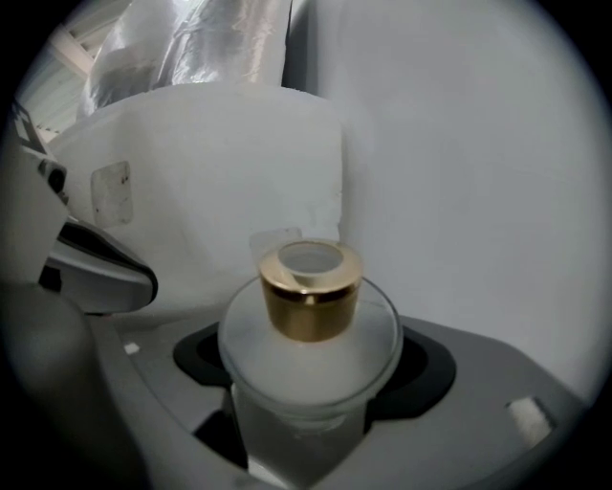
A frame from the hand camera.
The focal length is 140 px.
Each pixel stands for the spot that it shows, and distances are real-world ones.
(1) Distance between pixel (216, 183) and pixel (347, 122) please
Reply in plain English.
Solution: They're about 0.161 m apart.
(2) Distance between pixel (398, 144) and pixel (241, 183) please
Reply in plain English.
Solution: They're about 0.144 m apart.
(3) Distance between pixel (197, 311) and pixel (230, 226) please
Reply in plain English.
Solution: They're about 0.107 m apart.
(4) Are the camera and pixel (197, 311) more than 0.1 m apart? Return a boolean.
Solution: True
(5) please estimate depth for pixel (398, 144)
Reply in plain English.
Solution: Approximately 0.100 m.
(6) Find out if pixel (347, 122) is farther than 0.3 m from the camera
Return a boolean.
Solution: False
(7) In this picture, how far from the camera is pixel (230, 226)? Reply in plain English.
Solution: Roughly 0.125 m.
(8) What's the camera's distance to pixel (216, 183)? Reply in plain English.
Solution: That's 0.109 m.
